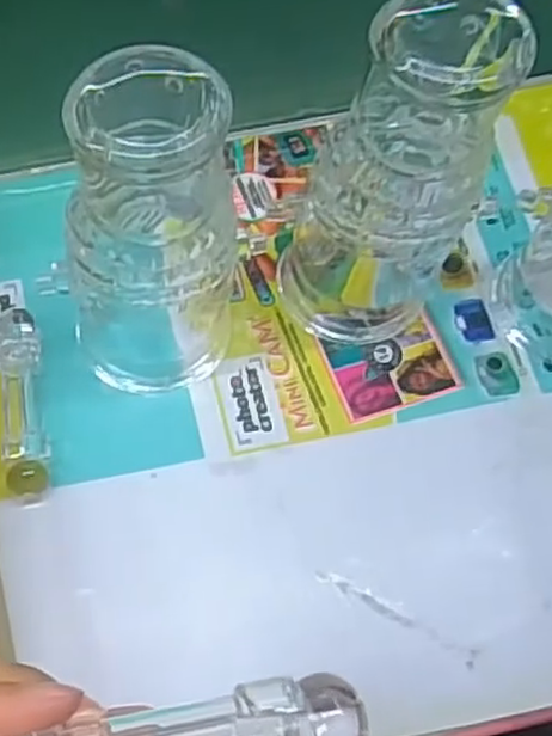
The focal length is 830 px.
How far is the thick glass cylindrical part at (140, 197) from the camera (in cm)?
35.9
